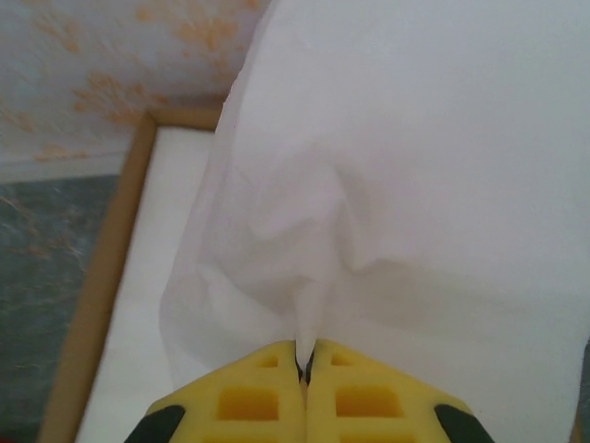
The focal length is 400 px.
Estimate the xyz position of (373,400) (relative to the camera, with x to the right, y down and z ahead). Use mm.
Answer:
(14, 33, 73)

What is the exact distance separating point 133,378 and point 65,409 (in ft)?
0.096

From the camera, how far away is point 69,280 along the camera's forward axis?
9.91 inches

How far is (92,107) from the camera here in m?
0.250

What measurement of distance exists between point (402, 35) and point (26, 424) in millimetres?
273

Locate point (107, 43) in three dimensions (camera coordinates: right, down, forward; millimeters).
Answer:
(-97, -92, 205)

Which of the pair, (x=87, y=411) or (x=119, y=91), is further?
(x=119, y=91)

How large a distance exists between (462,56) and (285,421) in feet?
0.472

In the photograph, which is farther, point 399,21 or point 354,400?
point 399,21

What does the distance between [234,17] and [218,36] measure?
15mm

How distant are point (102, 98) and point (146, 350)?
15.4 cm

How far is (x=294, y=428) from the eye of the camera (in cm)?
5.9

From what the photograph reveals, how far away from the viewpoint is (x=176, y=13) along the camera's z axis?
0.190 m

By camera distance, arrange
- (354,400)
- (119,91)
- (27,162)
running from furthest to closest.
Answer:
(27,162) > (119,91) > (354,400)

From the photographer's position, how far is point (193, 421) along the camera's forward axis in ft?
0.202

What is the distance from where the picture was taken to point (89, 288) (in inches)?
7.53

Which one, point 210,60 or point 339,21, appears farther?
point 210,60

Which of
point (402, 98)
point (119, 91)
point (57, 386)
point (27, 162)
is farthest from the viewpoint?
point (27, 162)

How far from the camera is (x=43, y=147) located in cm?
28.5

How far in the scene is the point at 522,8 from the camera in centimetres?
15.0

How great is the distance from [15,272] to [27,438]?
9.8 centimetres

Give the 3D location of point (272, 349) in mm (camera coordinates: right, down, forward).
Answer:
(-5, 27, 85)

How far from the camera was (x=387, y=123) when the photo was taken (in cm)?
14.5
